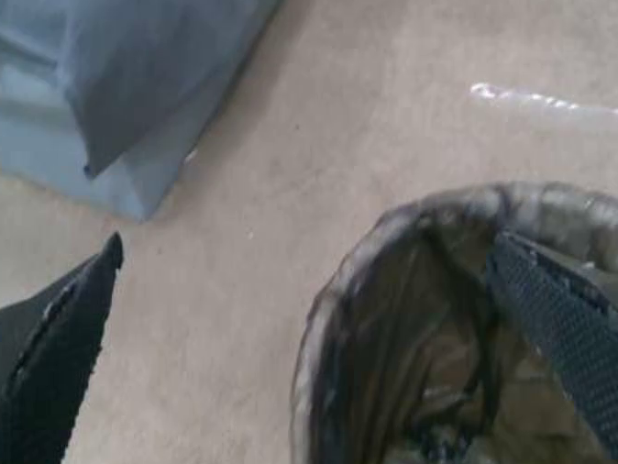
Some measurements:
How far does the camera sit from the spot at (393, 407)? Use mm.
About 438 millimeters.

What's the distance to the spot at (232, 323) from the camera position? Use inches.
I'd say 22.5 inches.

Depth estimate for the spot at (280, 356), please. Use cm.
54.4 centimeters or so.

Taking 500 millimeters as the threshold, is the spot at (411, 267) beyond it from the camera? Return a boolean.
false

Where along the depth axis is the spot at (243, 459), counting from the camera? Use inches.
Maybe 18.9 inches.

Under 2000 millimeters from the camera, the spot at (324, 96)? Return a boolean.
true

